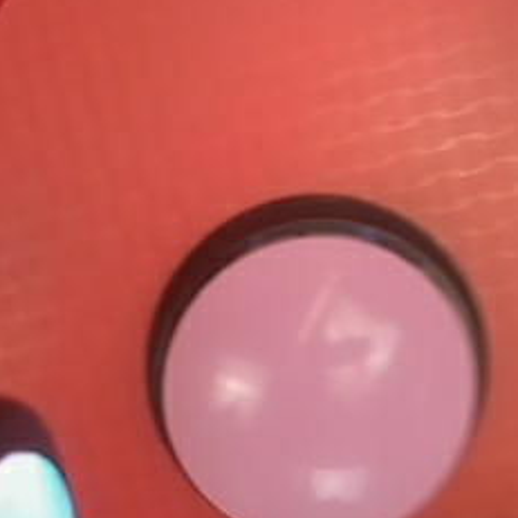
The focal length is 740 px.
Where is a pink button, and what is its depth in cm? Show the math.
Pixel: (321, 368)
Edge pixels: (210, 499), (430, 279)
Apparent size = √((430 − 210)² + (499 − 279)²) = 311 px
True size ≈ 6.9 cm
Depth = focal length × true size / apparent size = 740 × 6.9 / 311 = 16.4 cm
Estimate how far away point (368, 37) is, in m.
0.198
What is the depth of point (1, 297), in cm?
19.1
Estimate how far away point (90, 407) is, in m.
0.192
